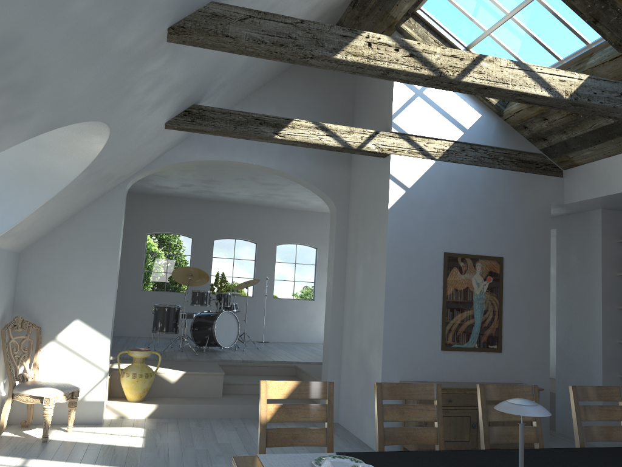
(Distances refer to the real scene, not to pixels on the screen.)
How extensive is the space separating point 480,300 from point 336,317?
1800 millimetres

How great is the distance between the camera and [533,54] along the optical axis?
18.1 ft

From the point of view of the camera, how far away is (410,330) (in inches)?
222

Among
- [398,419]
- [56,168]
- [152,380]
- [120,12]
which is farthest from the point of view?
[152,380]

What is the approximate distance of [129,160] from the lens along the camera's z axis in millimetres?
5534

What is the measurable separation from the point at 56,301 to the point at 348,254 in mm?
3430

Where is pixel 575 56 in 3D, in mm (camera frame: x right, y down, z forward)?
(2542, -1701, 5176)

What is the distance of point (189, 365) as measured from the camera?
7548mm

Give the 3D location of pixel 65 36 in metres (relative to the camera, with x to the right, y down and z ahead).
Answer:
(-1.18, -0.95, 2.59)

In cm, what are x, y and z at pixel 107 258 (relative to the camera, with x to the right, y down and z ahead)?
(-231, 29, 612)

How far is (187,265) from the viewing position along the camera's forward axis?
11.5 m

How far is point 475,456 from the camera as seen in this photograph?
9.26 feet

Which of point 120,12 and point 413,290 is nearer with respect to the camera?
point 120,12

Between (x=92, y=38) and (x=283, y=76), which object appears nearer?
(x=92, y=38)

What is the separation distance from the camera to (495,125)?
6.18m

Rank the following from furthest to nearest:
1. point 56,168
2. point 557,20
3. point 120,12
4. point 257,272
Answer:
point 257,272 > point 557,20 > point 56,168 > point 120,12

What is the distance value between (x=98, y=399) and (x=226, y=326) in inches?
134

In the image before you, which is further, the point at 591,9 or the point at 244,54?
the point at 591,9

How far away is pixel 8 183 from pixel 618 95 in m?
5.10

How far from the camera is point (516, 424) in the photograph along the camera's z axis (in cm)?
549

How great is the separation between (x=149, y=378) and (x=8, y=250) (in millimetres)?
2162

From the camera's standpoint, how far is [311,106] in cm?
696

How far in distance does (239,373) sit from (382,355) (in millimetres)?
3143
